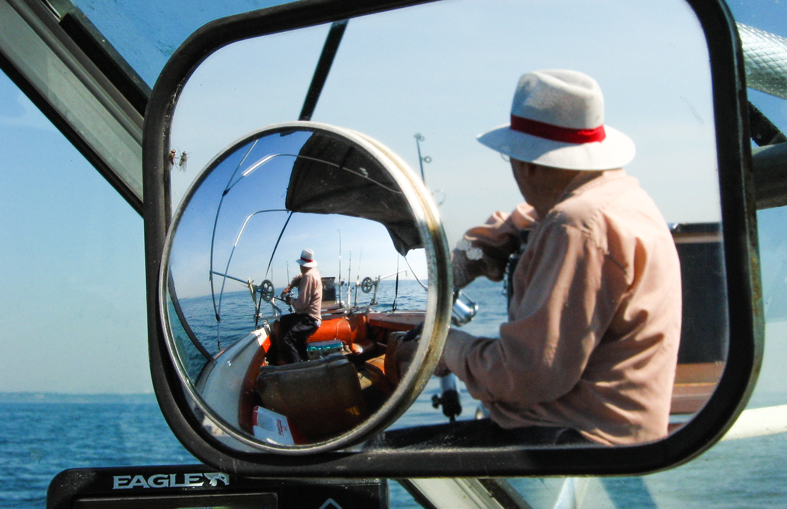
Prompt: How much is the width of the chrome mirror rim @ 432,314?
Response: Approximately 9.5 cm

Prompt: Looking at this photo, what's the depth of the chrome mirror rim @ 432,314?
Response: Approximately 24.6 cm

